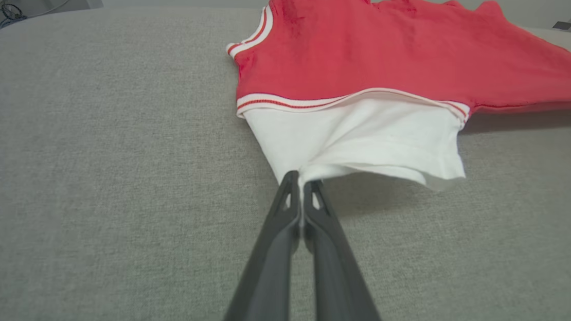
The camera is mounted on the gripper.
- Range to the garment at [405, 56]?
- 25.2 cm
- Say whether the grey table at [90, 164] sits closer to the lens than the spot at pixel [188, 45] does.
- yes
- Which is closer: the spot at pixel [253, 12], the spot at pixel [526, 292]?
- the spot at pixel [526, 292]
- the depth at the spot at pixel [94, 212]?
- 14.9 cm
